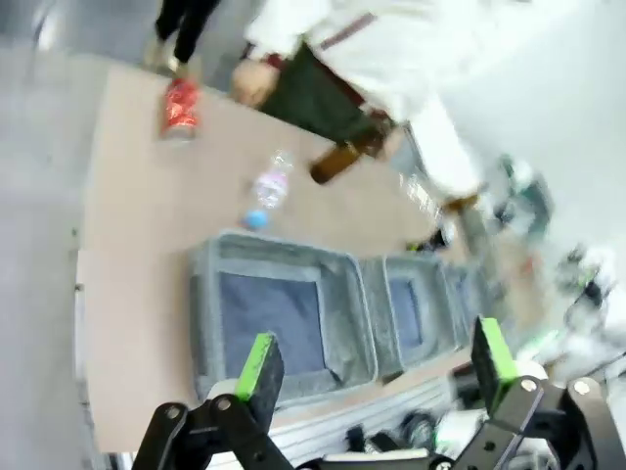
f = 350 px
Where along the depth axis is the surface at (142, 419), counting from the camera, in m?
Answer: 0.355 m.
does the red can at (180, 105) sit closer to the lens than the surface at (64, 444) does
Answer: Yes.
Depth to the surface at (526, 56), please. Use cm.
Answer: 216.8 cm.
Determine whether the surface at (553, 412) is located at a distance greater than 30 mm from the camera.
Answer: Yes.
